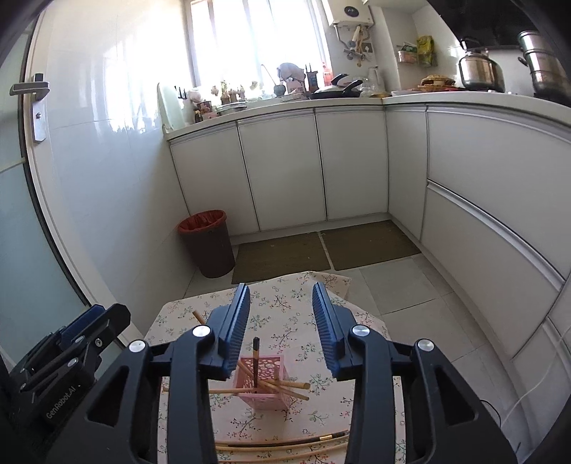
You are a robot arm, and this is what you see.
Which has the larger depth value, point column 141, row 106 or point column 297, row 210?

Point column 297, row 210 is further away.

the camera and point column 296, row 67 more than 60 cm apart?

yes

How far does point column 147, row 121 lie from the point of view of this shot in cm?

Its depth is about 80.7 cm.

What distance separates point column 147, row 121 from point column 296, row 67 in cm?

99.2 cm or so.

